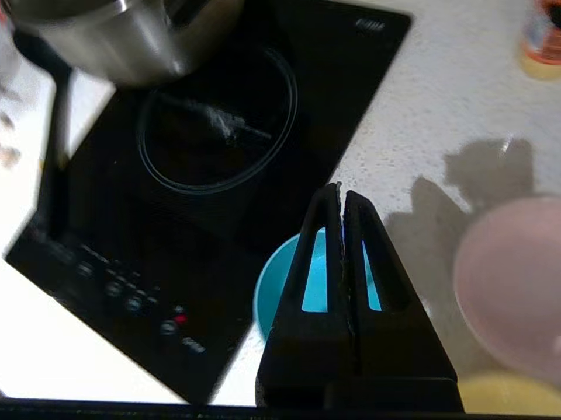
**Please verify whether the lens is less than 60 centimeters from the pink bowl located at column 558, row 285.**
Yes

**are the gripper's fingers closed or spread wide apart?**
closed, with the tips together

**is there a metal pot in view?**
yes, at the top left

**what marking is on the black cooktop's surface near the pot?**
there's a thin pale circle marking out the burner.

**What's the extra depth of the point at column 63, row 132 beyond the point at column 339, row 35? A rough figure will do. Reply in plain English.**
Seen from the camera, the point at column 63, row 132 lies further off than the point at column 339, row 35 by about 9 centimeters.

